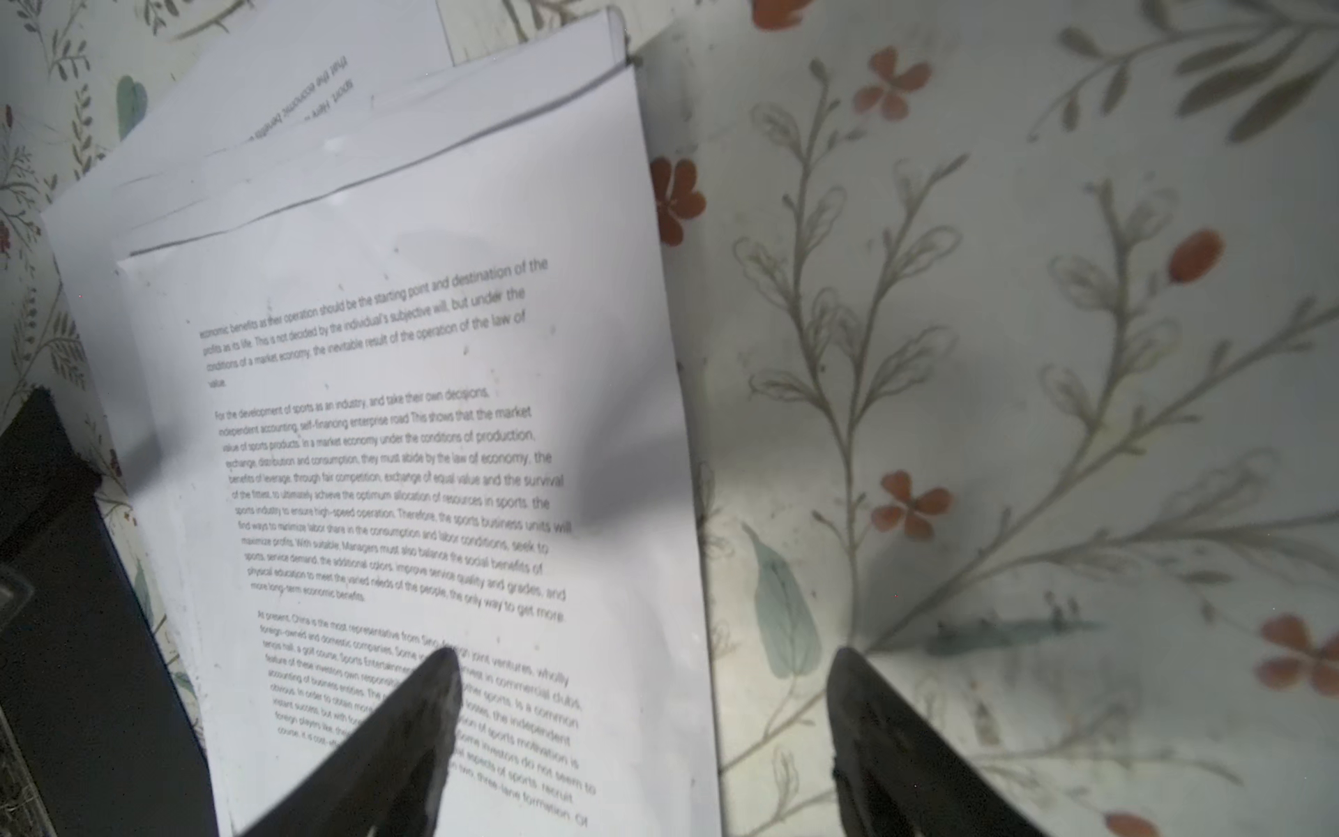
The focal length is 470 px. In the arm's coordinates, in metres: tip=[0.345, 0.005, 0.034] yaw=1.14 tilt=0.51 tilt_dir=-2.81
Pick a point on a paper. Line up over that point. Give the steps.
Paper: at (405, 434)
Where the gripper would land: (675, 615)
Offset right in the image ≈ -0.084 m
Offset up in the image ≈ 0.037 m
Image right, in the arm's axes = (cos(yaw), sin(yaw)) = (cos(1.14), sin(1.14)) = (0.418, 0.909)
Image up, in the arm's axes = (-sin(yaw), cos(yaw)) = (-0.909, 0.418)
Move = offset right × image right + offset up × image up = -0.084 × (0.418, 0.909) + 0.037 × (-0.909, 0.418) = (-0.069, -0.061) m
New position = tip + move = (0.345, 0.005) + (-0.069, -0.061) = (0.276, -0.056) m
Length of the move = √((-0.069)² + (-0.061)²) = 0.092 m
Lined up before moving (within 0.02 m)? 0.092 ≥ 0.02, so no
